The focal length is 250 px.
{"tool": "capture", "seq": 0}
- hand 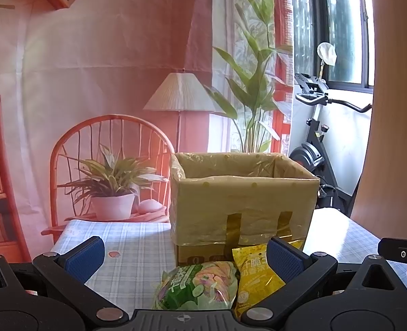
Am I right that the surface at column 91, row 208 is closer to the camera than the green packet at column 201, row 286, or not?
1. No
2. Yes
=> 1.
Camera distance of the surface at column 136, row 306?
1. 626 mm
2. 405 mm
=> 2.
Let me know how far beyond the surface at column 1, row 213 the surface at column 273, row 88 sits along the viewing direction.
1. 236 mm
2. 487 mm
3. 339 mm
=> 3.
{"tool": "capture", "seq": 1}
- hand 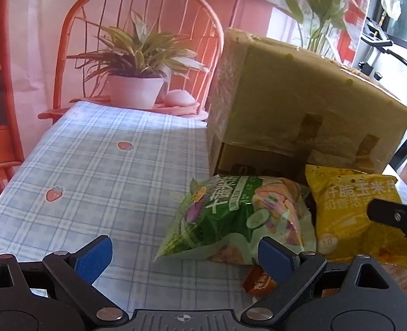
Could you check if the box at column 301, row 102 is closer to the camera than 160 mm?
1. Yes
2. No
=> 2.
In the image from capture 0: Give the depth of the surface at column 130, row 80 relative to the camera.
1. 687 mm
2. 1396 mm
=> 1.
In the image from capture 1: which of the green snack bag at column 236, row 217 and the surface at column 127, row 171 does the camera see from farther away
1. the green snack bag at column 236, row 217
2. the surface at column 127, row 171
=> 2.
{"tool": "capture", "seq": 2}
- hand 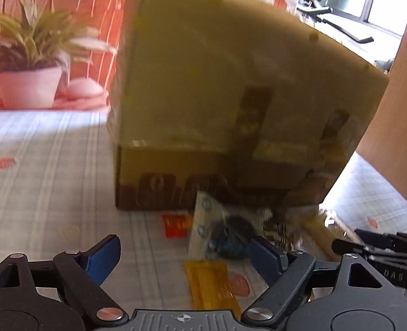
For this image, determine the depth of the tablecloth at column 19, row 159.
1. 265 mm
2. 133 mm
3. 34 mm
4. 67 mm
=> 1.
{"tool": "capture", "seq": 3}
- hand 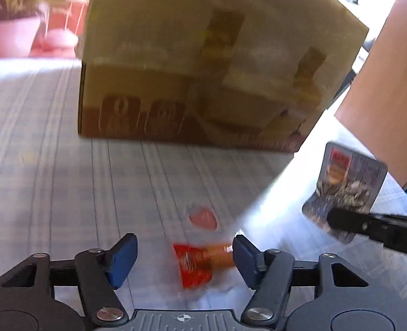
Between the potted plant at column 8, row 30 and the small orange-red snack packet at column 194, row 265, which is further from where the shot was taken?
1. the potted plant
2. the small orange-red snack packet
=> 1.
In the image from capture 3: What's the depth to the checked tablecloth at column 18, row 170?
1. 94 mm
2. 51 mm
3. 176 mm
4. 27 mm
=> 3.
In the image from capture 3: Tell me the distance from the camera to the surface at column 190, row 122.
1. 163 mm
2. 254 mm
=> 2.
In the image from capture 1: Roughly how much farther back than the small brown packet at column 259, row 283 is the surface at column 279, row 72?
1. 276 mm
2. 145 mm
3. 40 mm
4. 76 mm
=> 3.
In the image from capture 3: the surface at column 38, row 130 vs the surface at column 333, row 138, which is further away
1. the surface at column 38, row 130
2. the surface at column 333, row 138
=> 2.
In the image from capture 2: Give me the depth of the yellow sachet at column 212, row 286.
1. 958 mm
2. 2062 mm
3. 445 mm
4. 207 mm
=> 4.
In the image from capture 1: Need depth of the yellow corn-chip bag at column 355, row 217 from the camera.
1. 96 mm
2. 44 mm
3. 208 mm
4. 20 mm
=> 3.
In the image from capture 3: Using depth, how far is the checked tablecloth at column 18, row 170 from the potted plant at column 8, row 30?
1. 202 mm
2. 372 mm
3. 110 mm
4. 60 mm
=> 2.
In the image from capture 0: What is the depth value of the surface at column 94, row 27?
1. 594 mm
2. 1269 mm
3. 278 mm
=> 1.
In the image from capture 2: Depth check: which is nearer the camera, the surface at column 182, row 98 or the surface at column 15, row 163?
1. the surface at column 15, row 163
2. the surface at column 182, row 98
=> 2.
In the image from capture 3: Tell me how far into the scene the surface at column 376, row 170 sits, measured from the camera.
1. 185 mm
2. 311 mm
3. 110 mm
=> 1.
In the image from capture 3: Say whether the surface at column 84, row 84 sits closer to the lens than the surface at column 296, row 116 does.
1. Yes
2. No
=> 1.
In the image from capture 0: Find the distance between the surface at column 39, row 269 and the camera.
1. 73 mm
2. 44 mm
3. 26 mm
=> 1.
